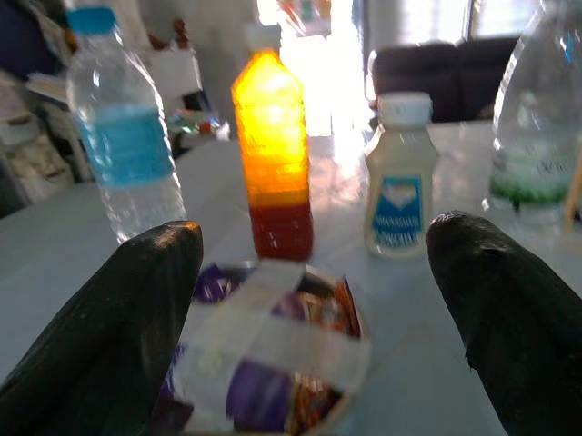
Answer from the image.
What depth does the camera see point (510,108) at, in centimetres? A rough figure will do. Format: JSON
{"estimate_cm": 29}

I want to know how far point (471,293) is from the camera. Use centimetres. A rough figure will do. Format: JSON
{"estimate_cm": 8}

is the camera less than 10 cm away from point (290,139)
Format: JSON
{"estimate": false}

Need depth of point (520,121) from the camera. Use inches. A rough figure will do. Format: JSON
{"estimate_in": 11}

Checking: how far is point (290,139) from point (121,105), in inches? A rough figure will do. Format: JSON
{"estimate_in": 5}

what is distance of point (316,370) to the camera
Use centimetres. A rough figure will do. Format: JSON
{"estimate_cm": 19}

